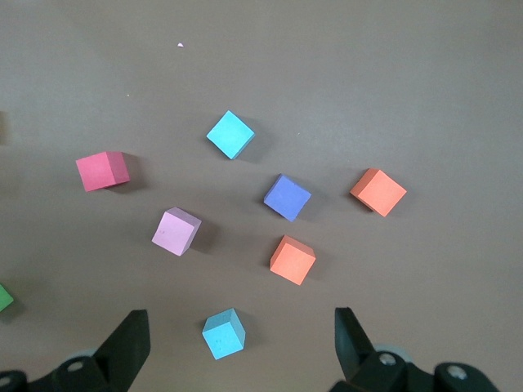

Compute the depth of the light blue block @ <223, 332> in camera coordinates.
The depth is 59.2 cm.
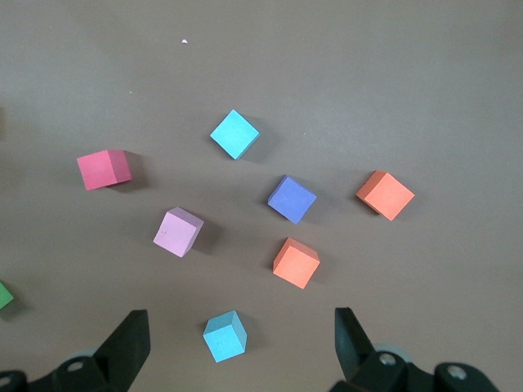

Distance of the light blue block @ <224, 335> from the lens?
It's about 58.2 cm away.
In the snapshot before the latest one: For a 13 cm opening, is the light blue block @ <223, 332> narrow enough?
yes
